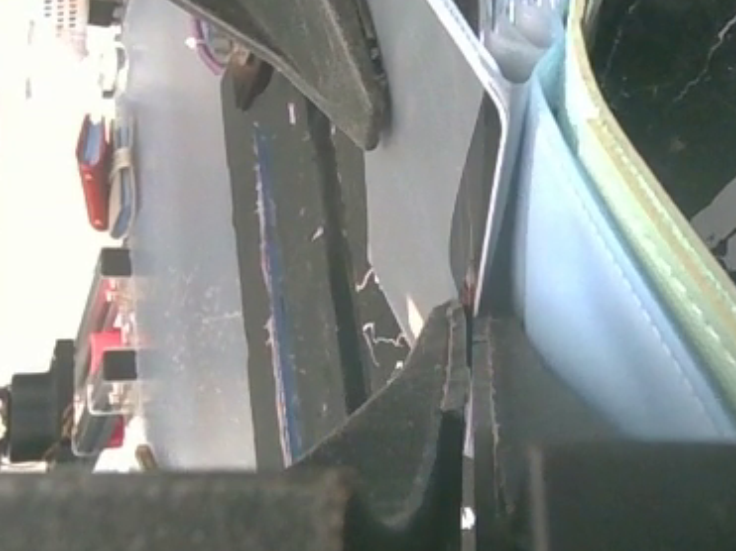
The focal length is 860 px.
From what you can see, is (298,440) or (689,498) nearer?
(689,498)

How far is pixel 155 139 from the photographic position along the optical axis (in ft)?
2.563

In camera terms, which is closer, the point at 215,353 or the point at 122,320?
the point at 215,353

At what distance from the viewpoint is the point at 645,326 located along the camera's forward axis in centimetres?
10.6

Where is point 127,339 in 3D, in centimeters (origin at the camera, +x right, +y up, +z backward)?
(-24.0, -6.4, -92.3)

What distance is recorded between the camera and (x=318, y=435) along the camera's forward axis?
1.286ft

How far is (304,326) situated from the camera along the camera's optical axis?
0.409 meters

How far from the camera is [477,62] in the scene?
0.117 m

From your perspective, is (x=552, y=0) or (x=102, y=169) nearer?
(x=552, y=0)

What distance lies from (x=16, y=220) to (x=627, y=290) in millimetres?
2366

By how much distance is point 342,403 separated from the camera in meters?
0.367

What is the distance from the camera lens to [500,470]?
77mm

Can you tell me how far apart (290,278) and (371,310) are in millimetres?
107

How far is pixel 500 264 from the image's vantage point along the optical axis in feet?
0.418

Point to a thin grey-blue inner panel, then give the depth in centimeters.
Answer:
[425, 147], 14.2 centimeters

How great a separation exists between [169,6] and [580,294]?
0.698 meters

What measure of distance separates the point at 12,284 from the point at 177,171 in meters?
1.698

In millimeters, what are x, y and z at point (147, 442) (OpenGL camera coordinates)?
(-185, -143, -783)
